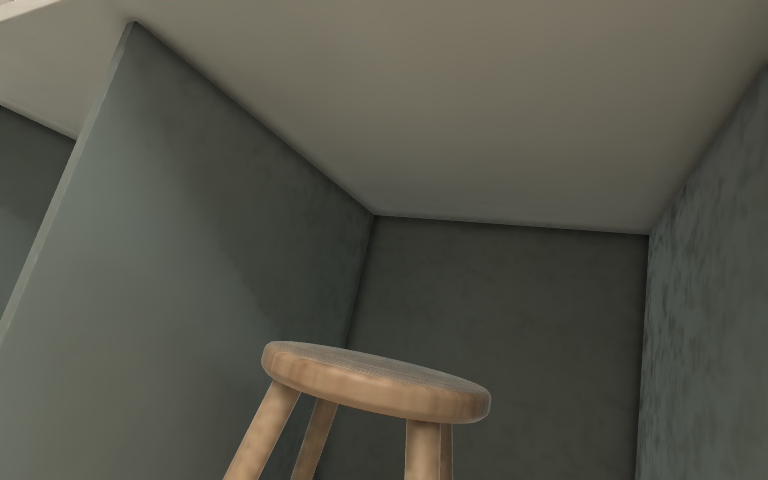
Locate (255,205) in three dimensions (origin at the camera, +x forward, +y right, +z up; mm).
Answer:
(608, -204, 55)

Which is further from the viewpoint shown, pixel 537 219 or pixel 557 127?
pixel 537 219

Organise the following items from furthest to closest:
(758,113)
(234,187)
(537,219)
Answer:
1. (537,219)
2. (234,187)
3. (758,113)

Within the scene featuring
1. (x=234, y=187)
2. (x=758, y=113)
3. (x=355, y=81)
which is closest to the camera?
(x=758, y=113)

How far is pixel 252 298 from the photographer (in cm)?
62.1

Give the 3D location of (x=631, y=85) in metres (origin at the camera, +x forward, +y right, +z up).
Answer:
(0.365, 0.236, 0.147)

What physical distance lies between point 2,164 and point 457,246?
962 millimetres

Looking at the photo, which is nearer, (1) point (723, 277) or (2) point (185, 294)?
(1) point (723, 277)

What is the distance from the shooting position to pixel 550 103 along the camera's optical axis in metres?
0.41

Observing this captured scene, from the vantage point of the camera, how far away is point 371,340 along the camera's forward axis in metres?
0.88

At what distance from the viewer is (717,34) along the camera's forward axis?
0.30 meters

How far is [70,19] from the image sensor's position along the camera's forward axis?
1.474 ft

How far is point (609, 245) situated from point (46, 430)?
0.87 metres

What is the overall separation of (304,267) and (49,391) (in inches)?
16.07

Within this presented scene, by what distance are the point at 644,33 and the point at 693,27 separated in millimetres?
32

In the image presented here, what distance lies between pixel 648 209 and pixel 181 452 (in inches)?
31.00

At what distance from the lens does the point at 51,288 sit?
0.38 metres

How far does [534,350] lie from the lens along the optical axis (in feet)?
2.43

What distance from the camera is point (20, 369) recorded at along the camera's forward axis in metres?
0.36

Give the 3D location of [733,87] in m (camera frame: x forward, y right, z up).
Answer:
(0.342, 0.312, 0.136)

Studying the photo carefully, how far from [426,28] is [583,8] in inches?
5.04

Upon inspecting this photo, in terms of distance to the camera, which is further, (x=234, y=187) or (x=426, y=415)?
(x=234, y=187)

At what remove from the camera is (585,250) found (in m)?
0.75
